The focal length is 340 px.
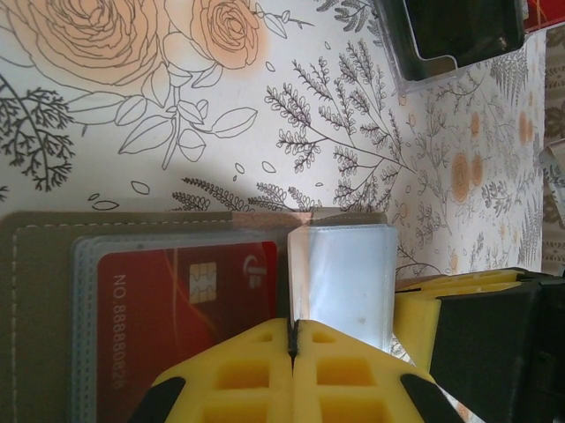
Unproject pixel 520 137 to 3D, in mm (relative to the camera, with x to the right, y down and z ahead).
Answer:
(277, -88, 401)

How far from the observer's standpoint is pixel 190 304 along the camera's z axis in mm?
95

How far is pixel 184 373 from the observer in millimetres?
64

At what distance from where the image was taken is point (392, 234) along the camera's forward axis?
0.157 metres

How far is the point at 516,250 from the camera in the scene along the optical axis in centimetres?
40.1

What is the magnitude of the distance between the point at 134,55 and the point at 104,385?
0.279 ft

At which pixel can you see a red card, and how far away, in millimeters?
(177, 308), 93 millimeters

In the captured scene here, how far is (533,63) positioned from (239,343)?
0.537 metres

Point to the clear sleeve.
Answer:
(341, 282)

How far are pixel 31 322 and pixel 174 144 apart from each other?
0.186 ft

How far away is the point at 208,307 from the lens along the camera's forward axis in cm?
9.9

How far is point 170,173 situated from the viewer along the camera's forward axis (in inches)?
3.95

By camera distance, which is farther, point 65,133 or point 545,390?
point 545,390

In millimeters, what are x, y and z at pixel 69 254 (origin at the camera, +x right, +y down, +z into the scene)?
(-52, 10, 82)

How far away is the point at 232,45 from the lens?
11.4cm

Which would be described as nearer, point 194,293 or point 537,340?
point 194,293

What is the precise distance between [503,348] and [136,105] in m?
0.157

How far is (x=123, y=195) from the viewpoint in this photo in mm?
91
